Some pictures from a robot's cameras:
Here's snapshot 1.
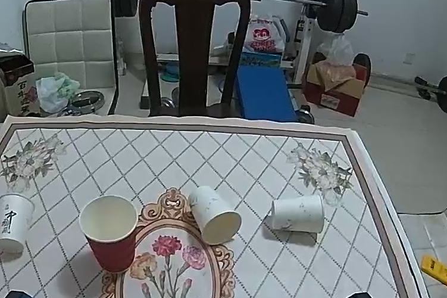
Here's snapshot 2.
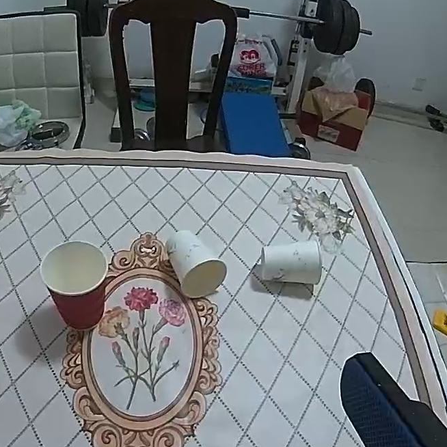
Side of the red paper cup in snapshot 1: left.
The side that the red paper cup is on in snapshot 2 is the left.
